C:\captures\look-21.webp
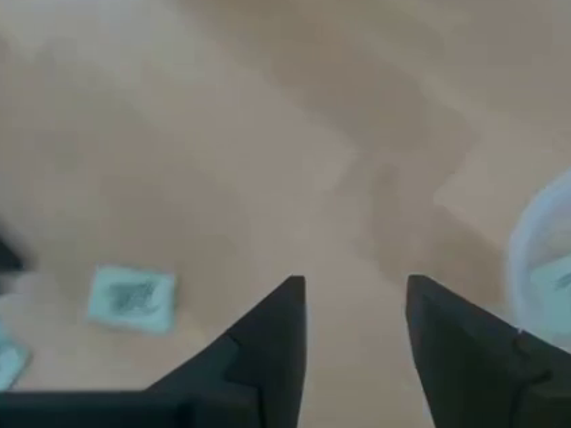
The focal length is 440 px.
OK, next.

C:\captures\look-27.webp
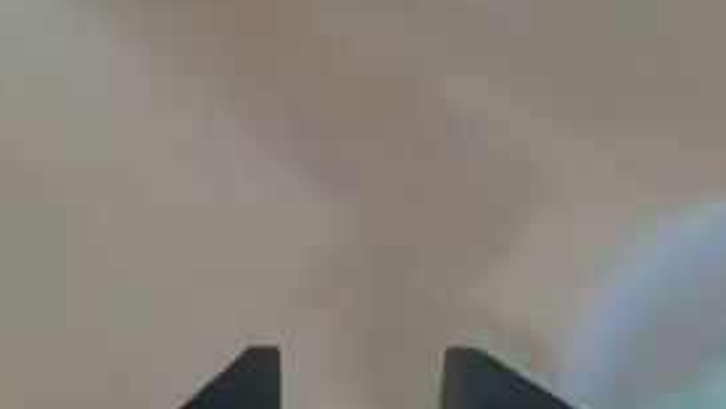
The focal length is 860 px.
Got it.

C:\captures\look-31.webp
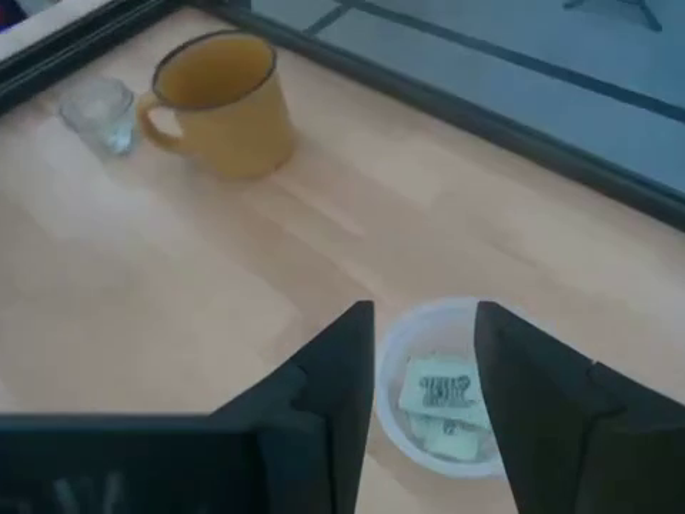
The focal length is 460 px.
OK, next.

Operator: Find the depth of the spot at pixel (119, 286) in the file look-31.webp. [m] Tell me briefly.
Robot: Roughly 0.416 m.
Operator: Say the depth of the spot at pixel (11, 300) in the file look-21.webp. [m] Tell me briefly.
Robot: It's roughly 0.295 m from the lens.
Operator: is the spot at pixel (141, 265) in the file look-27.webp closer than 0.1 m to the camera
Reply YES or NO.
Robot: NO
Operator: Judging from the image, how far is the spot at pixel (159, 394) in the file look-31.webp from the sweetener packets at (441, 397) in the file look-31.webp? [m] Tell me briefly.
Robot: I'd say 0.208 m.
